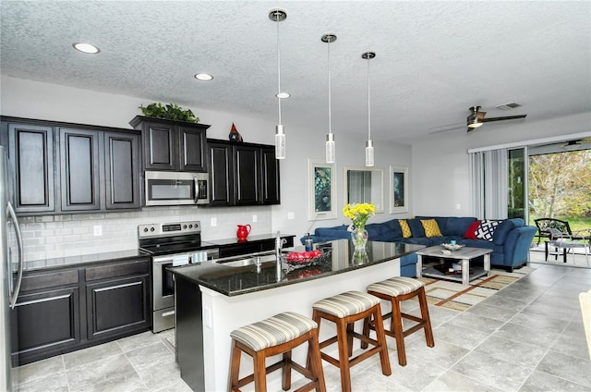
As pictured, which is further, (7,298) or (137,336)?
(137,336)

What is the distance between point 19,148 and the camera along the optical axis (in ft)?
9.79

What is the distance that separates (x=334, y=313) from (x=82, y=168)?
290cm

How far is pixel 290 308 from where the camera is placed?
2.50 meters

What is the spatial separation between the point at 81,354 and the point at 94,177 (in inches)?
67.4

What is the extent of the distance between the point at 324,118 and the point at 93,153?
3309 mm

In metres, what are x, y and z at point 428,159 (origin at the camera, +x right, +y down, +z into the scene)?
(3.28, -0.90, 7.99)

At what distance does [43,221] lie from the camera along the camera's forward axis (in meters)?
3.36

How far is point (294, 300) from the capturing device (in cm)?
252

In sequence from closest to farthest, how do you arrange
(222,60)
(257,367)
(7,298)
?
(257,367), (7,298), (222,60)

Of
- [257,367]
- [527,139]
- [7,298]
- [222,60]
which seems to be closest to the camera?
[257,367]

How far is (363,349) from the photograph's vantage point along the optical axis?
119 inches

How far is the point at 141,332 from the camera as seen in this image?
11.5 feet

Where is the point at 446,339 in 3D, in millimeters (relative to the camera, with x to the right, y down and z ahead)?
(1476, 1404, 3176)

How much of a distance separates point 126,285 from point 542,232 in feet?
26.7

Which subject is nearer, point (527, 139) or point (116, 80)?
point (116, 80)

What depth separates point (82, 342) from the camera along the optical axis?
10.3 ft

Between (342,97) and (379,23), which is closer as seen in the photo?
(379,23)

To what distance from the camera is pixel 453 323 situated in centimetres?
358

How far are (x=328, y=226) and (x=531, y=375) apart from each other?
3.96 metres

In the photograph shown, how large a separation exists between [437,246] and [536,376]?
141 inches

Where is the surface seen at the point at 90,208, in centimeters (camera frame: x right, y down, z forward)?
(-213, 13, 336)

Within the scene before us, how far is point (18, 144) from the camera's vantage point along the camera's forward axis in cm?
298
